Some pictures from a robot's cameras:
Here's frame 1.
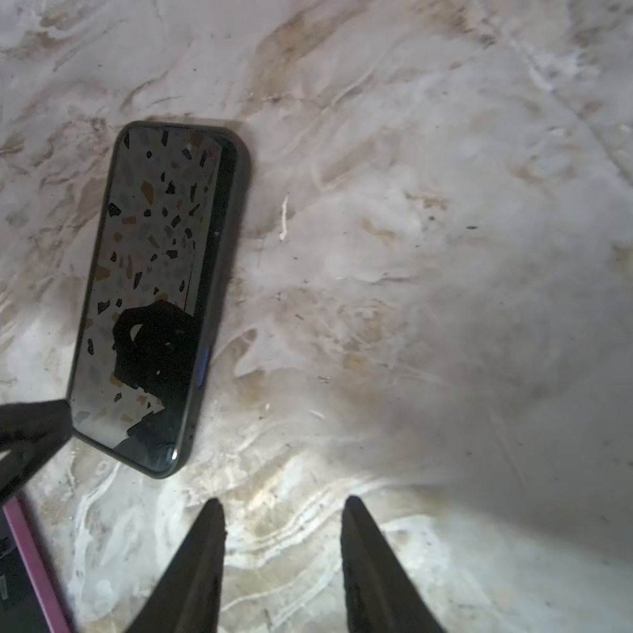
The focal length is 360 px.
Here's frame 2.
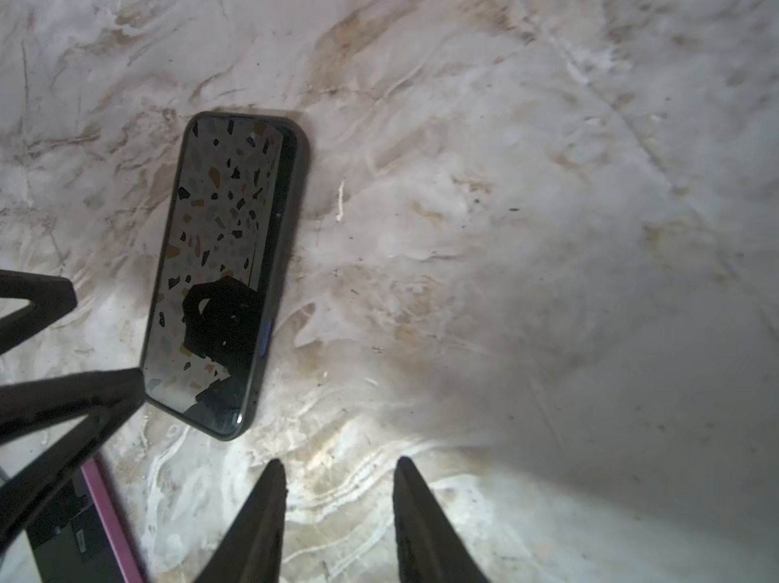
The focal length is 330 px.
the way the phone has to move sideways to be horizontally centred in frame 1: right.
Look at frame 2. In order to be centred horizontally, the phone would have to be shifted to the right.
